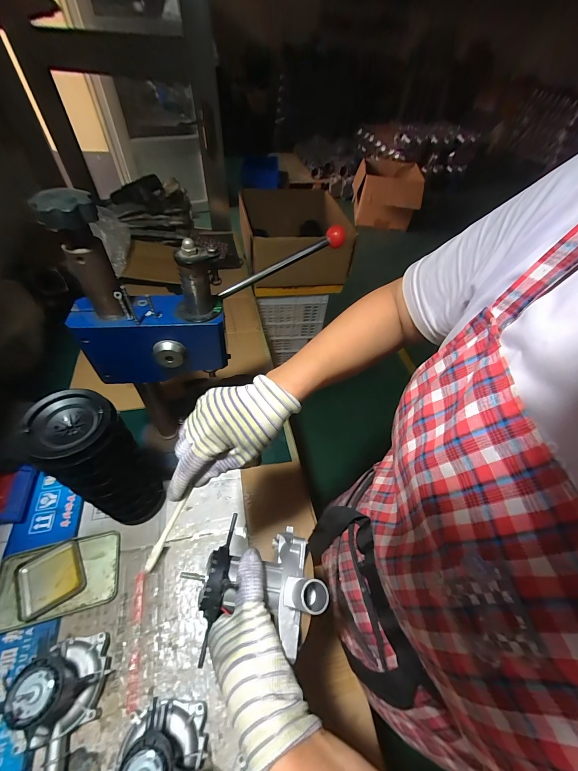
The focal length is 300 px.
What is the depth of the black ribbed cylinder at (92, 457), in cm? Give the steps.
Edge pixels: (29, 408), (164, 501)
True size ≈ 27.3 cm
Size in pixels = √((164 − 29)² + (501 − 408)²) = 164 px
Distance = focal length × true size / size in pixels = 300 × 27.3 / 164 = 49.9 cm
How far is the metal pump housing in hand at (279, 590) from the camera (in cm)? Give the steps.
Edge pixels: (290, 527), (290, 664)
True size ≈ 13.2 cm
Size in pixels = 664 − 527 = 137 px
Distance = focal length × true size / size in pixels = 300 × 13.2 / 137 = 28.9 cm
